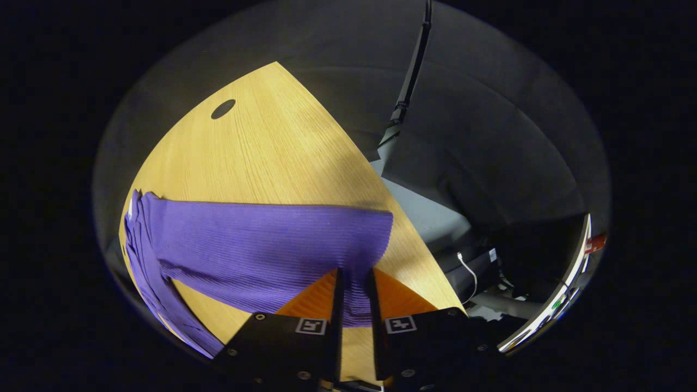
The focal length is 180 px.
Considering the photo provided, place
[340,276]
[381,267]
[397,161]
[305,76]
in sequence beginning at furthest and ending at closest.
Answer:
[397,161] > [305,76] > [381,267] > [340,276]

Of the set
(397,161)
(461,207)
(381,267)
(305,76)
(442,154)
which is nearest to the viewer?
(381,267)

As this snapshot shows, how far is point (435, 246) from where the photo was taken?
769 mm

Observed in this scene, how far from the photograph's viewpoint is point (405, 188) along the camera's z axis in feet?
2.895

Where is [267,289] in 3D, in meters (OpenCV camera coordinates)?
(-0.079, 0.097, 0.137)

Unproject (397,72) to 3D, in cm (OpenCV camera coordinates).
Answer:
(15.1, -46.1, 38.8)

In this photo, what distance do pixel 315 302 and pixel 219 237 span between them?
144 millimetres

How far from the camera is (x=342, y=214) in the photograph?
0.508 ft

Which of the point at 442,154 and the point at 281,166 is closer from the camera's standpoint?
the point at 281,166

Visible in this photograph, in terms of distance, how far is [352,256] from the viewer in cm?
14.6

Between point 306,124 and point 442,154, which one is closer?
point 306,124

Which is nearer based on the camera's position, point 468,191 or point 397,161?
point 468,191

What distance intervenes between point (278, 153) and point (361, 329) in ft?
0.761

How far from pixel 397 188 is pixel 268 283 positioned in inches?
32.54

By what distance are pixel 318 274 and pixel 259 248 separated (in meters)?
0.064

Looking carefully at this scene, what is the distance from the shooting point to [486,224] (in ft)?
2.058

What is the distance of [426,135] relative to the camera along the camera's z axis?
1.973ft

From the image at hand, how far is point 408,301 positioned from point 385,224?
79 mm

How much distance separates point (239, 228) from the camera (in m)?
0.156

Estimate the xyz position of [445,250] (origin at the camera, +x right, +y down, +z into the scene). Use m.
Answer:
(0.482, 0.278, 0.754)

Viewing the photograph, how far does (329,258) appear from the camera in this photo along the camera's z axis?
0.481 feet

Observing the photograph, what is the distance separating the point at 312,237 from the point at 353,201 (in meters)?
0.053

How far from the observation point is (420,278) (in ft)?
0.472
